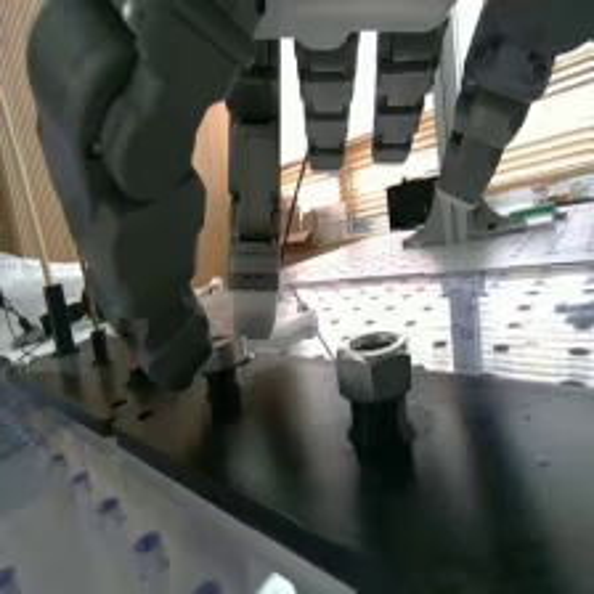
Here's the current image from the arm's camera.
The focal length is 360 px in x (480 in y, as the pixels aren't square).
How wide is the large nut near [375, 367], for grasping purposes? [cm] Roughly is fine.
About 2 cm.
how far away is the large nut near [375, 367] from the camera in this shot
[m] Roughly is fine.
About 0.09 m.
